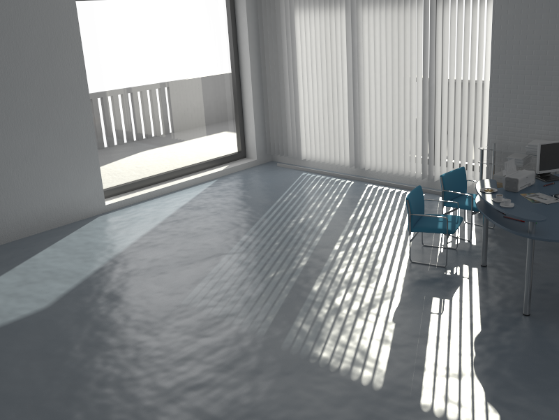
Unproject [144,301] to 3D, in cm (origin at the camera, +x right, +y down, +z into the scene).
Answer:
(-129, 88, 605)

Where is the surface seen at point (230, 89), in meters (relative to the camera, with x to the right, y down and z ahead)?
(-0.83, -2.04, 10.52)

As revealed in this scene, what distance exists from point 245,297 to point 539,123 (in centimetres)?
424

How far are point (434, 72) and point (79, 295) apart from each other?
538 cm

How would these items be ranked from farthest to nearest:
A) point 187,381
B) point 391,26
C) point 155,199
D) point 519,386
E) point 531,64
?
point 155,199
point 391,26
point 531,64
point 187,381
point 519,386

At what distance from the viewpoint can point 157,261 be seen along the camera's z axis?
6976 millimetres

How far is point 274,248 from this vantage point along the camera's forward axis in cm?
713

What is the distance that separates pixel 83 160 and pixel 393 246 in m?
4.30

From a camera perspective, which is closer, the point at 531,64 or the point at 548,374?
the point at 548,374

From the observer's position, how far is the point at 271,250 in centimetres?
708

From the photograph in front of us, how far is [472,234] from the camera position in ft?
23.5

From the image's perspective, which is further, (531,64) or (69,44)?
(69,44)

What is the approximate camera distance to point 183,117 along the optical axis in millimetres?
9909

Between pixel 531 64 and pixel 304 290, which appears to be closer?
pixel 304 290

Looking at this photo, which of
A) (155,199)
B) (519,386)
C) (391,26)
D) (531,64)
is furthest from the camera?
(155,199)

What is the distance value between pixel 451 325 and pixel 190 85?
6224 mm

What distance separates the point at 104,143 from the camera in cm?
896

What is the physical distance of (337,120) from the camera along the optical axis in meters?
9.74

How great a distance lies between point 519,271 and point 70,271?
187 inches

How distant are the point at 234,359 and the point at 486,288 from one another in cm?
252

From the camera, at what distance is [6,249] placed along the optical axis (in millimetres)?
7631

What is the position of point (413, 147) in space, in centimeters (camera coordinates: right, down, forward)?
(195, -91, 889)

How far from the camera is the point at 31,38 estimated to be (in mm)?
7604
